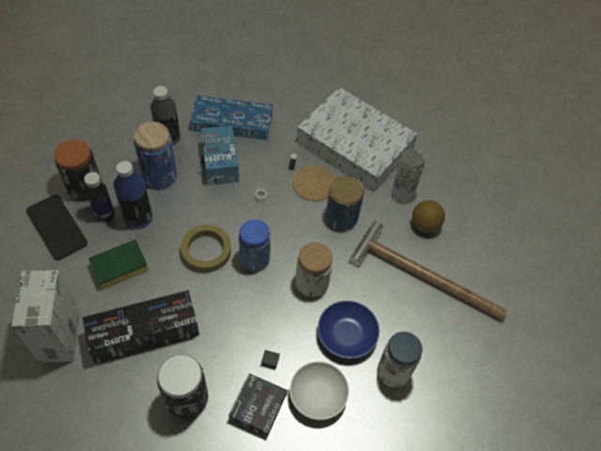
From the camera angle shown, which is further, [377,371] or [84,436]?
[377,371]

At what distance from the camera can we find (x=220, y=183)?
1526mm

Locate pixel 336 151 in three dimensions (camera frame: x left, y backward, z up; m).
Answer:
(-0.082, -1.520, 0.168)

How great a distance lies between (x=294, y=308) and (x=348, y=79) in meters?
0.67

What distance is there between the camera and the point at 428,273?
140.1cm

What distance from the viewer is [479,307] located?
137.8cm

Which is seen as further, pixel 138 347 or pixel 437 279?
pixel 437 279

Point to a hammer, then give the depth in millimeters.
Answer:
(420,271), 1406 millimeters

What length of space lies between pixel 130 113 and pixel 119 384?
0.68 meters

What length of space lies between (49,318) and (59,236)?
1.043 ft

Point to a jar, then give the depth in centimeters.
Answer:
(254, 244), 131.9 centimeters

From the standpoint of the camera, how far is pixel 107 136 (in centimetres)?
158.5

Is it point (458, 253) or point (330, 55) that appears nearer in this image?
point (458, 253)

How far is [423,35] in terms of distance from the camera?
6.003 feet

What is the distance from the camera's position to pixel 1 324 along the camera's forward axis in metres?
1.32

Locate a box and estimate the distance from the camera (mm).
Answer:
[46, 316], 1150 mm

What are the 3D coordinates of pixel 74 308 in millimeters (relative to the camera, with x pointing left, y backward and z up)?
(440, -1302, -162)

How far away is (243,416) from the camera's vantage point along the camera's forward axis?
3.996 ft

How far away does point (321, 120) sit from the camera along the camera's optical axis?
5.141 ft

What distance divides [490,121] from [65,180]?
3.353 ft
